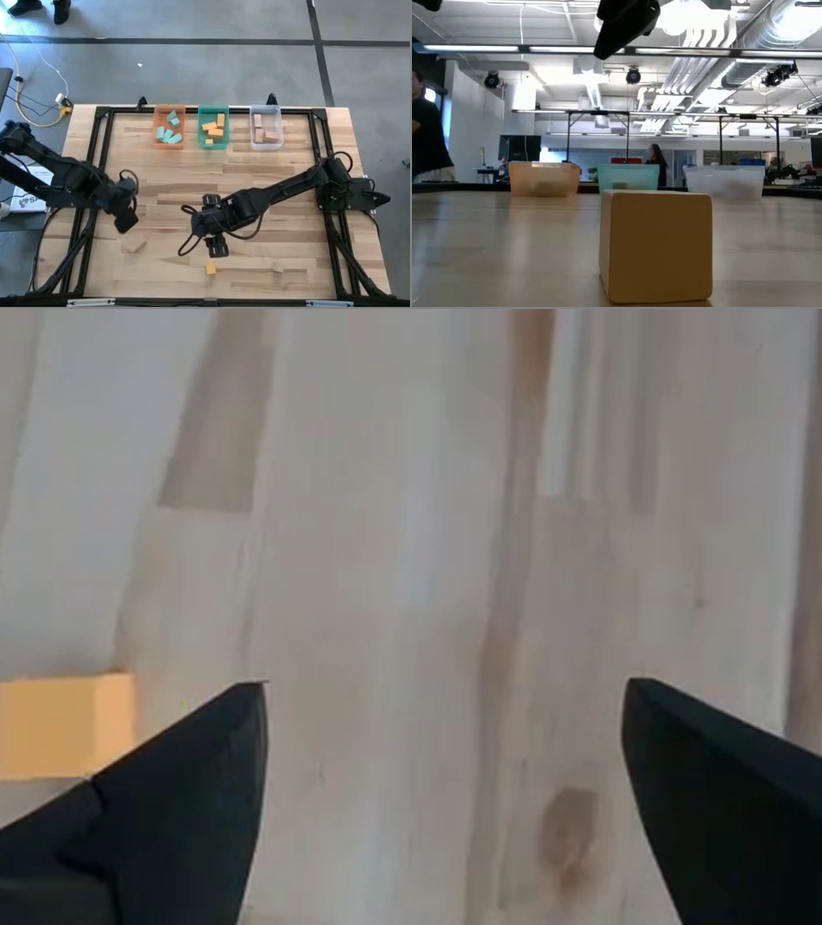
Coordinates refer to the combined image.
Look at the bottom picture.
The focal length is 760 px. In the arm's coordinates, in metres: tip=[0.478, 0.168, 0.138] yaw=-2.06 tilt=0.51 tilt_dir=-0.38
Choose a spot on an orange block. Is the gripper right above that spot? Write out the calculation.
Orange block: pixel (66, 723)
Spot straight below the gripper: (441, 703)
Gap right in the picture: about -0.109 m
Gap up in the picture: about -0.007 m
Picture right, in the arm's axes = (cos(yaw), sin(yaw)) = (cos(-2.06), sin(-2.06)) = (-0.470, -0.883)
Picture up, in the arm's axes = (-sin(yaw), cos(yaw)) = (0.883, -0.470)
Move = gap right * picture right + gap up * picture up = -0.109 * (-0.470, -0.883) + (-0.007) * (0.883, -0.470) = (0.045, 0.100) m
Target = tip + move = (0.478, 0.168) + (0.045, 0.100) = (0.523, 0.268) m
Distance to move = sqrt(0.045^2 + 0.100^2) = 0.110 m
Lined up (within 0.02 m)? 0.110 >= 0.02, so no
